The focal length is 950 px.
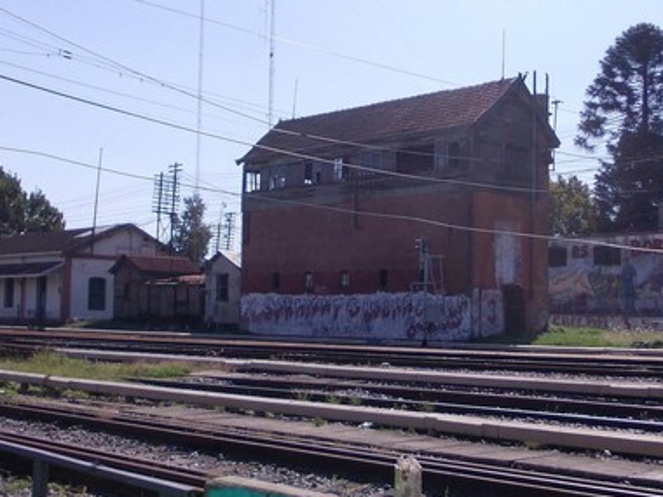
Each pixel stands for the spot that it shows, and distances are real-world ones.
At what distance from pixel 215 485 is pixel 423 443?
27.9 feet

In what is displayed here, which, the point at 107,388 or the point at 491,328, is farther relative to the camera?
the point at 491,328

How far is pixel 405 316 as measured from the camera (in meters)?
42.2

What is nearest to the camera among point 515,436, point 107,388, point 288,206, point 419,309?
point 515,436

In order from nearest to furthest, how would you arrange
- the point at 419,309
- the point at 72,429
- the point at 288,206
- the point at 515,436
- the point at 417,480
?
1. the point at 417,480
2. the point at 515,436
3. the point at 72,429
4. the point at 419,309
5. the point at 288,206

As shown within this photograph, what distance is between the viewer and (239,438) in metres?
12.4

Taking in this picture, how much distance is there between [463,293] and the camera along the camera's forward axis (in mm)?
40916

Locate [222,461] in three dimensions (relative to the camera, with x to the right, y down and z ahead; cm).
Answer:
(-132, 260, 1172)

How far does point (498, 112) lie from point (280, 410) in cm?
3023

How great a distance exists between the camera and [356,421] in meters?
14.6

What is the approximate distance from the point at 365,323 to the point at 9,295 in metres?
27.7

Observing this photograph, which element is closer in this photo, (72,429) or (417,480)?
(417,480)

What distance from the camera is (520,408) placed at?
51.7ft

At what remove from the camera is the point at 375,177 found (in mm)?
45290

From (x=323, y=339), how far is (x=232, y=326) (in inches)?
417

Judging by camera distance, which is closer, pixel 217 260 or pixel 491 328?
pixel 491 328

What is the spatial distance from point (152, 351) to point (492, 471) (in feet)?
71.7

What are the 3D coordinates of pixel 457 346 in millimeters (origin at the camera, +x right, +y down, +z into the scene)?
(4717, 3642, 35080)

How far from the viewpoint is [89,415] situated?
15.1 meters

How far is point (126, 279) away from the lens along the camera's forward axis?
58.3 metres

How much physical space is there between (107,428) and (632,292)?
51.3 m

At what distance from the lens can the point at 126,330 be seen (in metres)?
48.7

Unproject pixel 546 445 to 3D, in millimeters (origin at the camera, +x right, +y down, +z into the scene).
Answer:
(2809, 2572, 12199)
